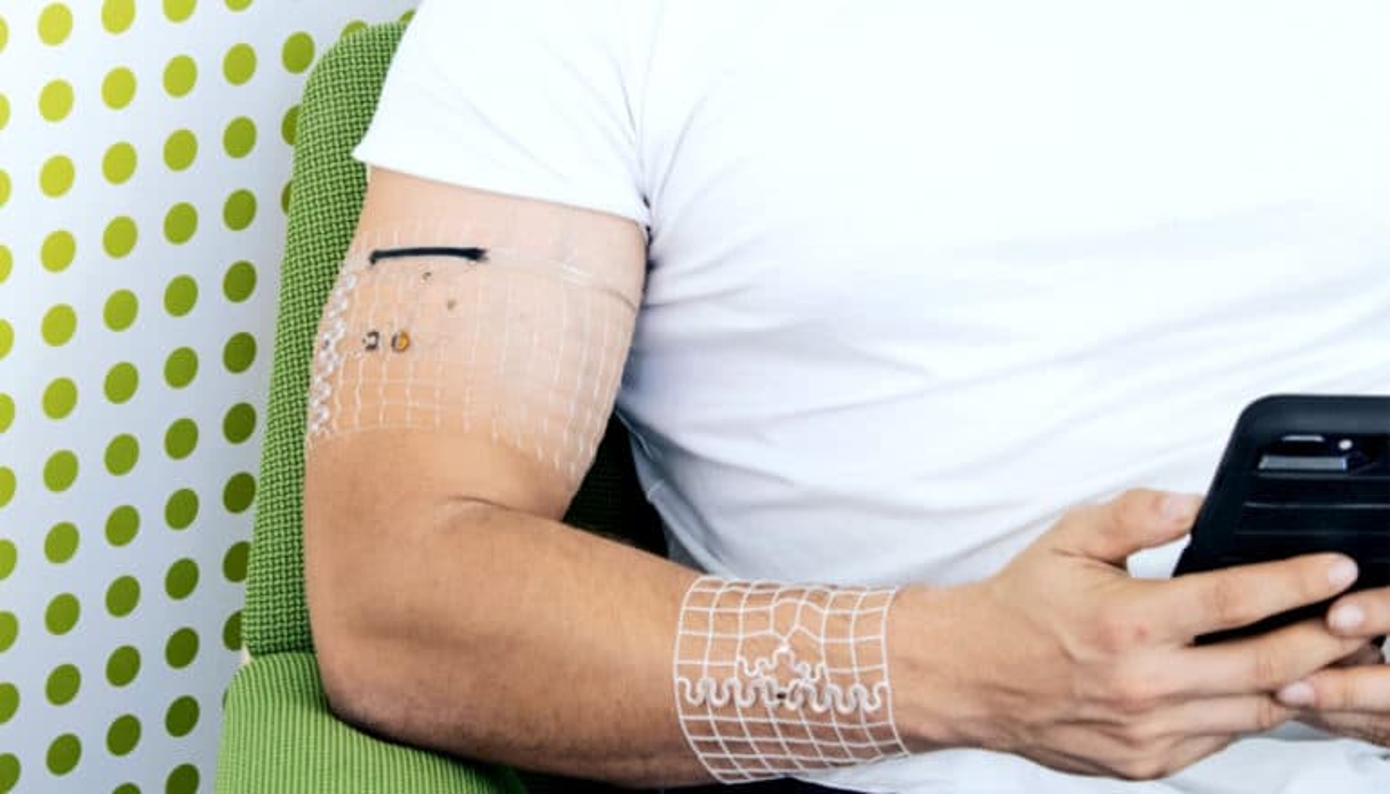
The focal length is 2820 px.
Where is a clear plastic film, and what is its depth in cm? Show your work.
Pixel: (477, 340)
Endpoints: (318, 343), (629, 336)
Apparent size = √((629 - 318)² + (343 - 336)²) = 311 px
Actual size ≈ 12.5 cm
Distance = focal length · actual size / apparent size = 2820 · 12.5 / 311 = 113.3 cm
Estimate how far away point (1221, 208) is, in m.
1.150
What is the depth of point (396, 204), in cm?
114.7
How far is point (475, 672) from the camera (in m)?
1.104
